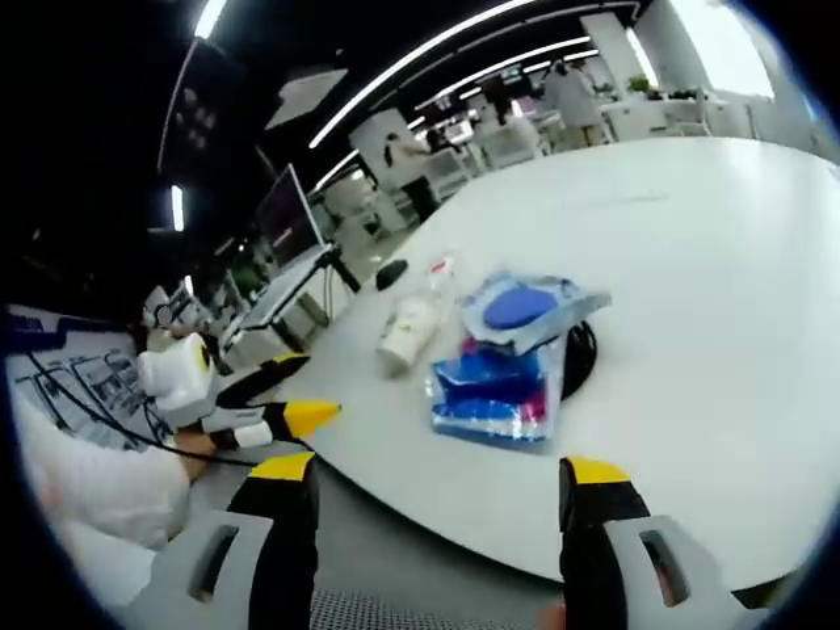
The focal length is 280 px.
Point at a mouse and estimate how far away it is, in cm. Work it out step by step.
Pixel: (389, 274)
Endpoints: (376, 285), (402, 260)
Apparent size = √((402 - 376)² + (285 - 260)²) = 36 px
Physical size ≈ 8.4 cm
Distance from the camera = focal length × physical size / apparent size = 280 × 8.4 / 36 = 65.3 cm
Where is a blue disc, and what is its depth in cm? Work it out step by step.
Pixel: (520, 305)
Endpoints: (484, 323), (547, 292)
Apparent size = √((547 - 484)² + (323 - 292)²) = 70 px
Physical size ≈ 7.7 cm
Distance from the camera = focal length × physical size / apparent size = 280 × 7.7 / 70 = 30.8 cm
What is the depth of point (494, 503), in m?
0.184
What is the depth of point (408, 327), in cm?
34.8
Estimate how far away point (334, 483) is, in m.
0.280
